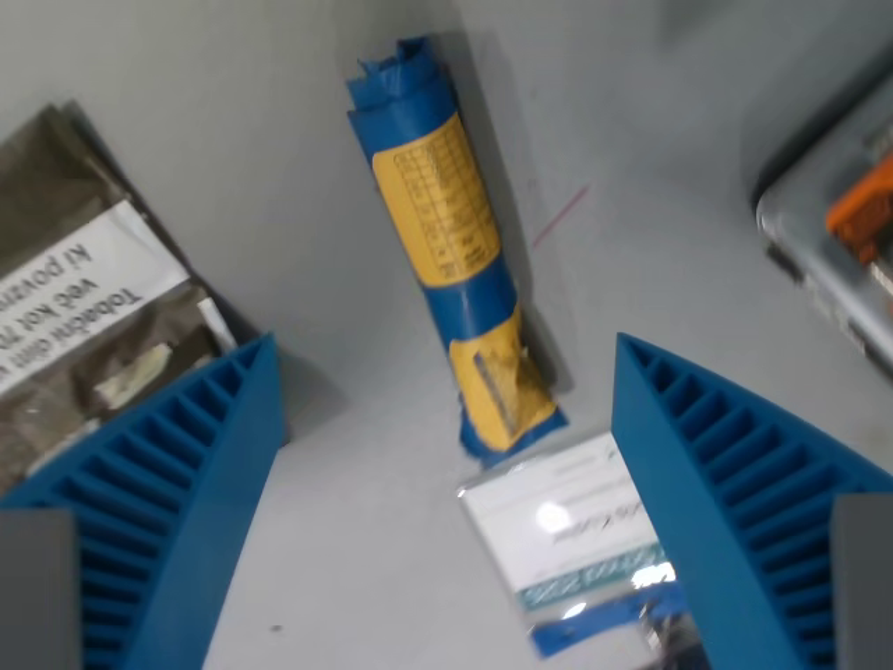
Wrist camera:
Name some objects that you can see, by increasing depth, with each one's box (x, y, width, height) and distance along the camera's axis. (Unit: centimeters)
1. orange plastic object: [826, 155, 67, 109]; 28.3 cm
2. clear plastic case: [756, 77, 137, 297]; 28.9 cm

